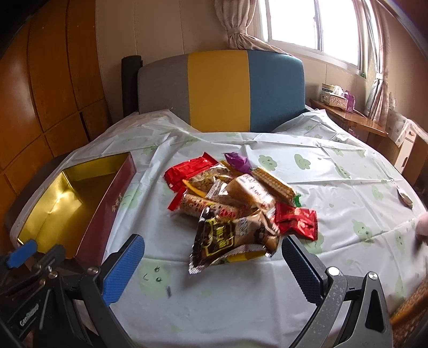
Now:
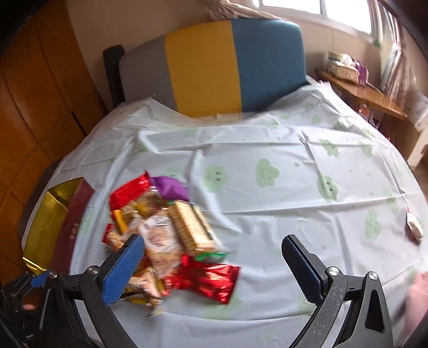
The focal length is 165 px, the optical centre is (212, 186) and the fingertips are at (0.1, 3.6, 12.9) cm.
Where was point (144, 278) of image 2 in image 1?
[259, 216]
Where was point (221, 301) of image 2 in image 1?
[312, 237]
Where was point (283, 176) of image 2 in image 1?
[313, 164]
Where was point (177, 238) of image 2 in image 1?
[268, 191]
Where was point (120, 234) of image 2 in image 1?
[199, 196]
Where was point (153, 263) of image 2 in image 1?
[259, 206]
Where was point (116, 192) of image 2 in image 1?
[175, 167]
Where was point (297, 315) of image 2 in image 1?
[360, 241]
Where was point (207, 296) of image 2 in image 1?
[302, 234]
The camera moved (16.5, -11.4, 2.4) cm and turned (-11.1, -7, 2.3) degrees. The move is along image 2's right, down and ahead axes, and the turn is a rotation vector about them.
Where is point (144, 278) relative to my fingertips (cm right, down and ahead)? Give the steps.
Match in image 1: (259, 216)
Lens distortion: too large to triangulate
Depth by eye ~ 16.3 cm
Right of the camera ~ -8.2 cm
Down from the camera ~ 11.0 cm
Offset = (right, down, depth) - fingertips = (-8.2, 11.0, 16.3) - (0.1, 3.6, 12.9) = (-8.3, 7.4, 3.4) cm
Is that point where the fingertips would close? no
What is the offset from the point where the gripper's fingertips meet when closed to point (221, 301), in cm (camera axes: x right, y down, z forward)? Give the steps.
Match in image 1: (312, 237)
Lens distortion: too large to triangulate
Depth by eye ~ 17.1 cm
Right of the camera ~ 1.1 cm
Down from the camera ~ 14.4 cm
Offset = (right, down, depth) - fingertips = (1.1, 14.4, 17.1) - (0.1, 3.6, 12.9) = (1.0, 10.8, 4.2) cm
Is that point where the fingertips would close? no
